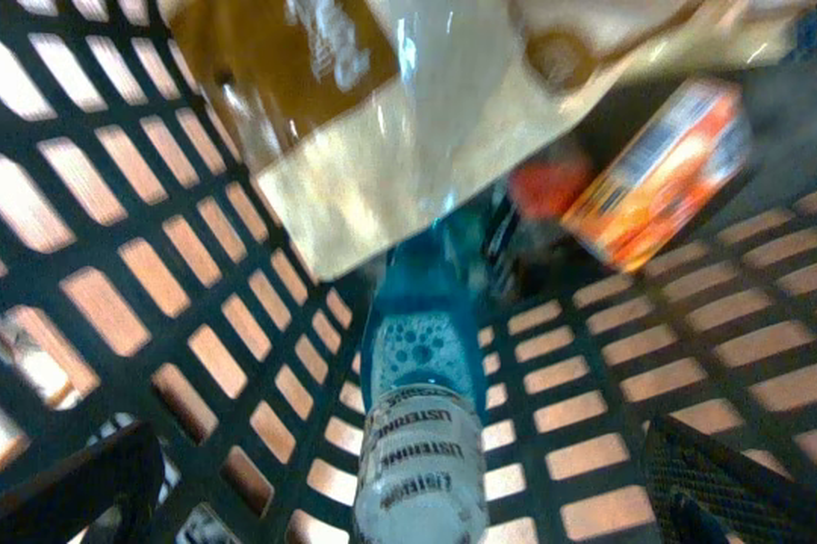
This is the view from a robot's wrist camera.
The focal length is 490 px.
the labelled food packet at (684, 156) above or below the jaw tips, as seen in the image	above
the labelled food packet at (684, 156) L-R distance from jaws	right 12 centimeters
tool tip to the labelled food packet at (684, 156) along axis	14 centimeters
